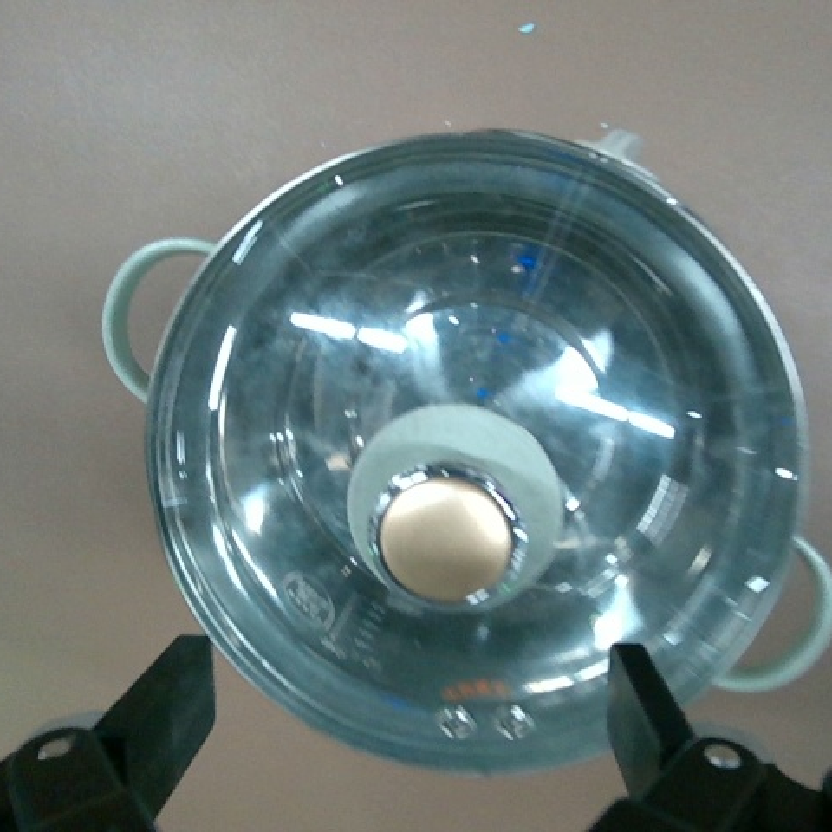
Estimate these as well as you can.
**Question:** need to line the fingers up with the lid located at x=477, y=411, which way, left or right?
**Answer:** Right

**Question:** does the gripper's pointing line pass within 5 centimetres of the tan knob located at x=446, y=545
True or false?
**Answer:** True

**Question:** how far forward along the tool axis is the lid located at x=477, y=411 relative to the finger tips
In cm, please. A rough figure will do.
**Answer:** About 5 centimetres

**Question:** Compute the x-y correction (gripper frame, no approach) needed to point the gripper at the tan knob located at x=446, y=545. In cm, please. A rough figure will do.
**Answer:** 1 centimetre to the right / 3 centimetres up

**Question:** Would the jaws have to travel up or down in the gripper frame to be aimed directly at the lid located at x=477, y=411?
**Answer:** Up

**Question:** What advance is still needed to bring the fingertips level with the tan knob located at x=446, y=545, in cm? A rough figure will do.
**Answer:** About 2 centimetres

